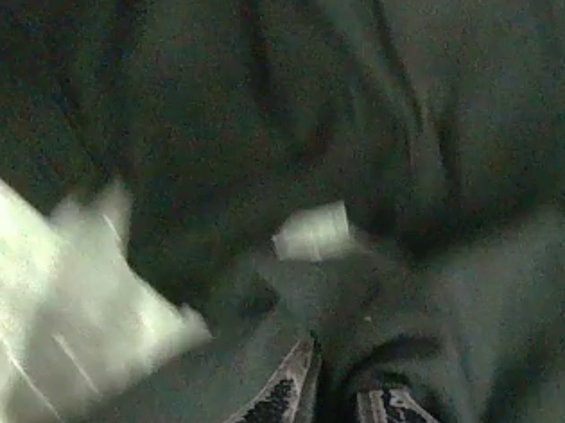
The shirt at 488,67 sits 12 in from the camera.
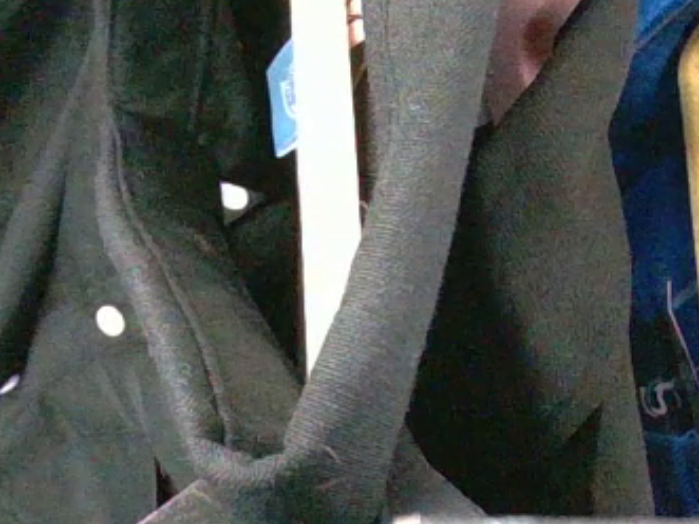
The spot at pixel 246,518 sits 3 in from the camera.
